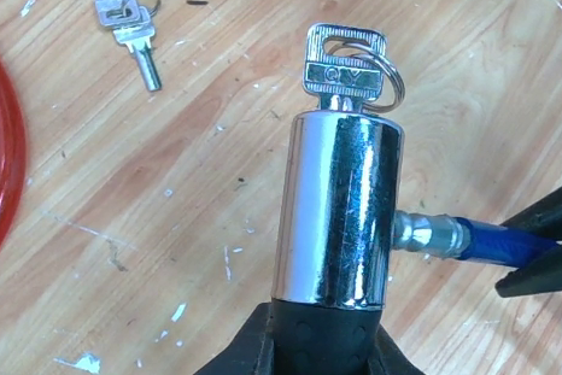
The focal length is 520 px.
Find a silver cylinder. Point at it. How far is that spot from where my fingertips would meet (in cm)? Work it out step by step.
Where the fingertips would meet: at (328, 327), depth ≈ 14.9 cm
Silver cylinder: at (334, 247), depth ≈ 10.4 cm
Forward = object depth - fingertip depth = 10.4 - 14.9 = -4.5 cm
Right of the fingertips ≈ 0.1 cm
Down from the fingertips ≈ -2.1 cm
Total distance = sqrt(forward^2 + right^2 + down^2) = sqrt((-4.5)^2 + 0.1^2 + (-2.1)^2) = 5.0 cm
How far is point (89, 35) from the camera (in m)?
0.236
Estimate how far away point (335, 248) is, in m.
0.104
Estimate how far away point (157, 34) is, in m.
0.245
